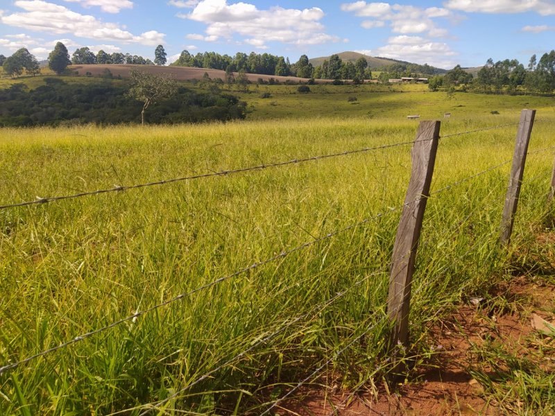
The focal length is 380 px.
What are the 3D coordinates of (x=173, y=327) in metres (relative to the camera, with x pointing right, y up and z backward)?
(-0.50, -0.58, -1.86)

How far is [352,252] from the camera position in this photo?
289 cm

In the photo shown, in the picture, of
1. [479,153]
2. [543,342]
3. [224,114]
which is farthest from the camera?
[224,114]

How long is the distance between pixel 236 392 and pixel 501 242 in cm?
309

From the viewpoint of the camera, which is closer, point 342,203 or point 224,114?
point 342,203

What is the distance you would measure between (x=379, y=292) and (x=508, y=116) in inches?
1190

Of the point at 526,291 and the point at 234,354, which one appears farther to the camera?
the point at 526,291

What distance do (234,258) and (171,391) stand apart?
961 mm

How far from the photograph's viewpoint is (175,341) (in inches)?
73.8

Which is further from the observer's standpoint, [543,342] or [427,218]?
[427,218]

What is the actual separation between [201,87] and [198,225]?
81469 millimetres

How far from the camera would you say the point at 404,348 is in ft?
7.49

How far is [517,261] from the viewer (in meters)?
3.69

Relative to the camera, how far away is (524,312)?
3055 millimetres

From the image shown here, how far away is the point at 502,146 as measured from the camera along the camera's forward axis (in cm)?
958

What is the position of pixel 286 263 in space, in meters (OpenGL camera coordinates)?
(0.06, -0.37, -2.55)

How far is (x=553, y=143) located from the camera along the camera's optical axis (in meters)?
10.8

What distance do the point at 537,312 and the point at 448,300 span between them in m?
0.96

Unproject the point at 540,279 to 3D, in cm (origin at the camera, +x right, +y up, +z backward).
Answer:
(244, -66, -357)

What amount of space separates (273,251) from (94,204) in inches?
113

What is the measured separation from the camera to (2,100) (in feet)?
206

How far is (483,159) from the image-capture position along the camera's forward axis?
23.0ft

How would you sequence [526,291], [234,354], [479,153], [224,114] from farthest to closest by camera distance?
[224,114] > [479,153] > [526,291] > [234,354]
